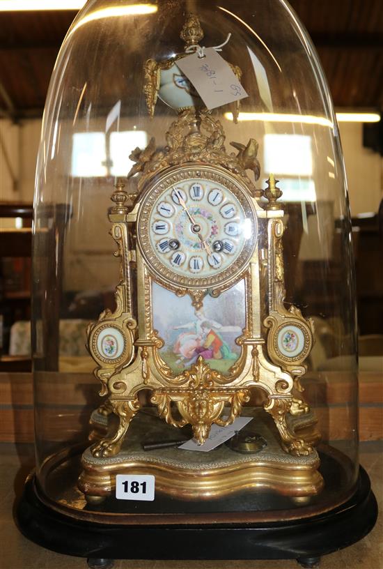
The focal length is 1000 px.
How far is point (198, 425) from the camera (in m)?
0.89
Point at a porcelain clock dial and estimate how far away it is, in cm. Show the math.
Location: (196, 226)
Opposite edges: (185, 285), (209, 167)
Apparent size = sqrt((209 - 185)**2 + (285 - 167)**2) = 120 px
Physical size ~ 10.6 cm
Depth = focal length * physical size / apparent size = 1000 * 10.6 / 120 = 88.3 cm
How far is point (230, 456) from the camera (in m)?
0.88
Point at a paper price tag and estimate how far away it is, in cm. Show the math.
Location: (217, 436)
Opposite edges: (183, 450), (252, 418)
Apparent size = sqrt((252 - 183)**2 + (450 - 418)**2) = 76 px
Physical size ~ 6.9 cm
Depth = focal length * physical size / apparent size = 1000 * 6.9 / 76 = 90.8 cm
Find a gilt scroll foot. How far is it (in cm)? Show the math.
Location: (120, 433)
Opposite edges: (100, 457), (134, 399)
Apparent size = sqrt((134 - 100)**2 + (457 - 399)**2) = 67 px
Physical size ~ 5.9 cm
Depth = focal length * physical size / apparent size = 1000 * 5.9 / 67 = 88.1 cm
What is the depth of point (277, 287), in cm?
88.3
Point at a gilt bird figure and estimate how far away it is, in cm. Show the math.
Location: (248, 156)
Opposite edges: (239, 142), (258, 178)
Apparent size = sqrt((258 - 239)**2 + (178 - 142)**2) = 41 px
Physical size ~ 3.6 cm
Depth = focal length * physical size / apparent size = 1000 * 3.6 / 41 = 87.8 cm
